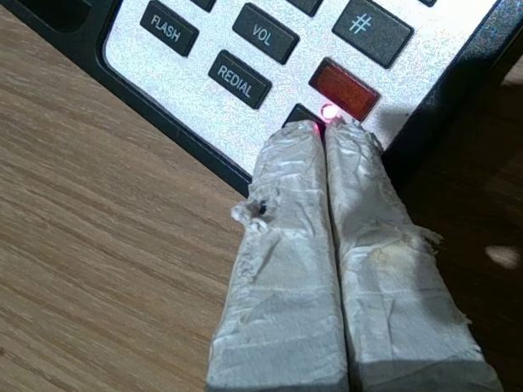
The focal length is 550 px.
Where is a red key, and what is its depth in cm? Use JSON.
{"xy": [345, 89], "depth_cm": 11.3}
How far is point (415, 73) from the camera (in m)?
0.108
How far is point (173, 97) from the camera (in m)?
0.127
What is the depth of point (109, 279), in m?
0.172
